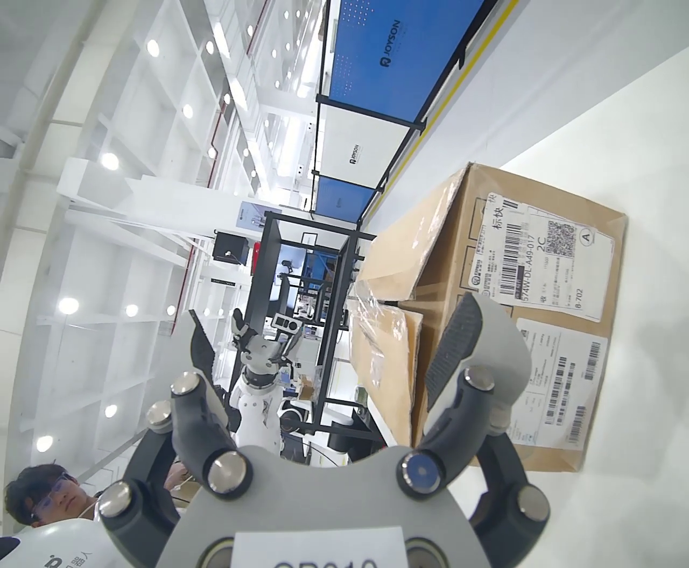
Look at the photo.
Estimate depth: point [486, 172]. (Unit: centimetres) 19.8 centimetres.
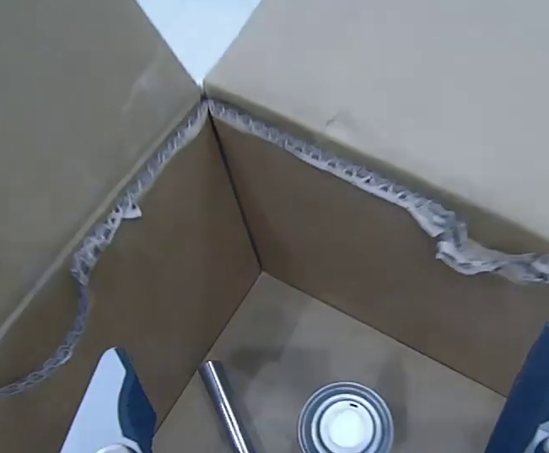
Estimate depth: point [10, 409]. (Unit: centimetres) 15.9 centimetres.
